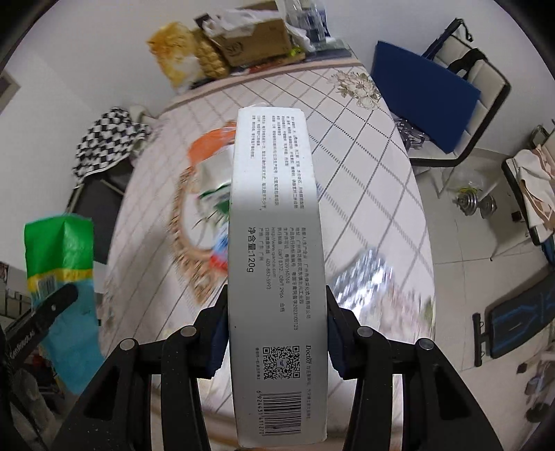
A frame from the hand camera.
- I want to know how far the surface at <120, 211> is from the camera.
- Around 47.0 centimeters
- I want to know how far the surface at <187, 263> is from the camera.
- Around 35.2 centimeters
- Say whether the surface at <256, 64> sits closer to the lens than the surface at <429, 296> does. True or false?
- False
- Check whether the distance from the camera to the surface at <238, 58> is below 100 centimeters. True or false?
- True
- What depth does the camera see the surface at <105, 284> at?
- Around 40.5 centimeters
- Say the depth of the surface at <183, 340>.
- Around 6.8 centimeters
